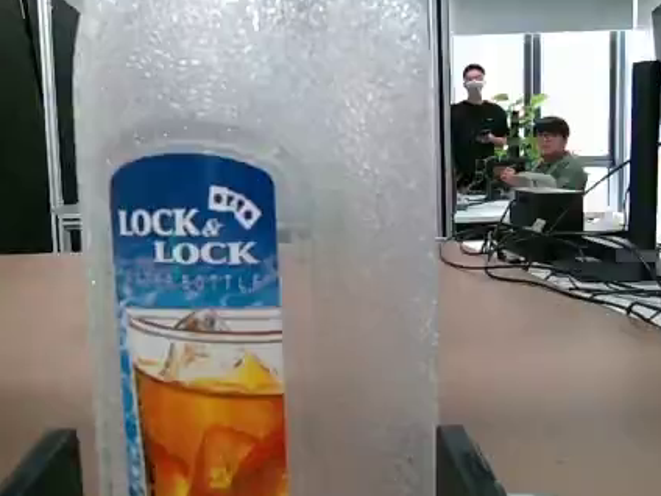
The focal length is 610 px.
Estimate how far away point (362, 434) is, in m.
0.129
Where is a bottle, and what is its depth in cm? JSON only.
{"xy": [262, 155], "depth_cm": 11.6}
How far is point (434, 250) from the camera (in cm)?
14.8
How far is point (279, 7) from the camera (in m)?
0.117
